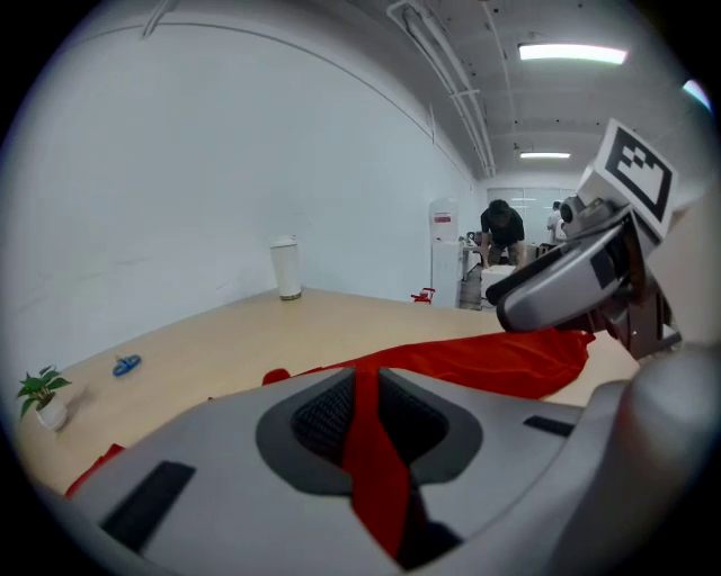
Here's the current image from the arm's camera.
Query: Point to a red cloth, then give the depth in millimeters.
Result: [473, 360], 186 mm
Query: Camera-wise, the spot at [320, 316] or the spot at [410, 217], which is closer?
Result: spot at [320, 316]
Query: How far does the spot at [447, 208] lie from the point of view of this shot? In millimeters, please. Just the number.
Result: 1584
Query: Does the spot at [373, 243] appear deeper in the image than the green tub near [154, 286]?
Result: not in view
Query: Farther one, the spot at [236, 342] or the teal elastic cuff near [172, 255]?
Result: no teal elastic cuff in view
